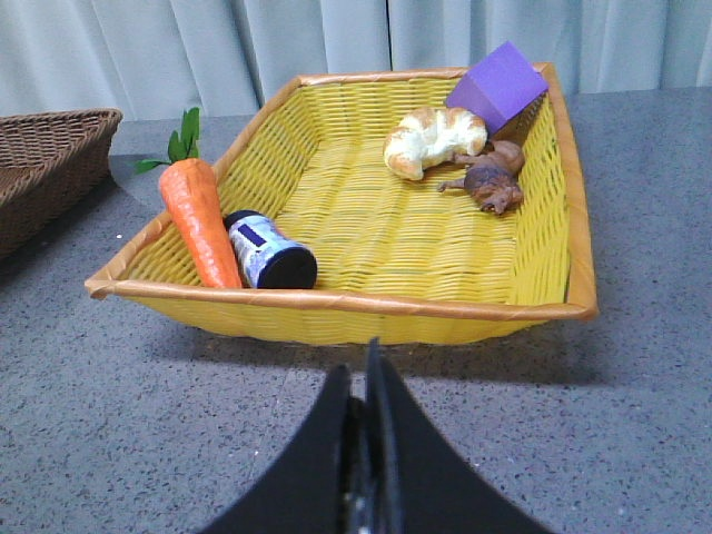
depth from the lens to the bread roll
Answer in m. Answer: Around 0.511 m.
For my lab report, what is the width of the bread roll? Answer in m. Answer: Approximately 0.055 m.
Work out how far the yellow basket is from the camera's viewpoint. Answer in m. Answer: 0.292 m, roughly.
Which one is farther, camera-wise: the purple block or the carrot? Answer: The purple block is the farther one.
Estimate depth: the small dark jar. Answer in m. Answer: About 0.362 m.
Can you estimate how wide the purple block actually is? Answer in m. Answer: About 0.069 m, judging by the image.
